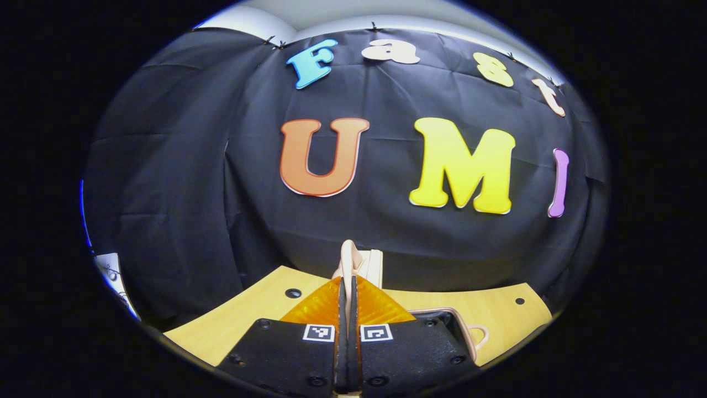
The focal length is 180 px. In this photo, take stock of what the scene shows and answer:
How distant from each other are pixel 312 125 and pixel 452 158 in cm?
43.8

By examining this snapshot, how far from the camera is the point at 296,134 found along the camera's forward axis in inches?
20.50

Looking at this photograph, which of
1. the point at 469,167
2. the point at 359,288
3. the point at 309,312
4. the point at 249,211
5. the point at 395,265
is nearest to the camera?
the point at 309,312

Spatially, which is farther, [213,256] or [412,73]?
[213,256]

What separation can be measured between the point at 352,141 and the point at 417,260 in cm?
43.8

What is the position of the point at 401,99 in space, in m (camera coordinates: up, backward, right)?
(0.347, -0.430, 0.146)

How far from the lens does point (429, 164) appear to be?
43.2 cm

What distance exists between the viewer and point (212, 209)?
50.5 centimetres

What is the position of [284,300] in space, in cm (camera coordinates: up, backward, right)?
(-31.4, -39.0, -18.9)

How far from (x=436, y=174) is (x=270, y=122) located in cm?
59.1

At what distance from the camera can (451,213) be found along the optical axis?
427 mm

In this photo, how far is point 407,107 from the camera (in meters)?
0.43

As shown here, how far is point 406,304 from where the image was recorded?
0.42 m

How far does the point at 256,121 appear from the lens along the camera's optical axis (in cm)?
52.7

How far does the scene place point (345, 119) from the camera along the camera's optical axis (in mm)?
479

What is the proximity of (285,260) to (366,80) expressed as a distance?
2.523 ft

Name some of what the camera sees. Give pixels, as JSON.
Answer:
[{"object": "table", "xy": [497, 310]}]

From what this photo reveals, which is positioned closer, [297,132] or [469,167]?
[469,167]
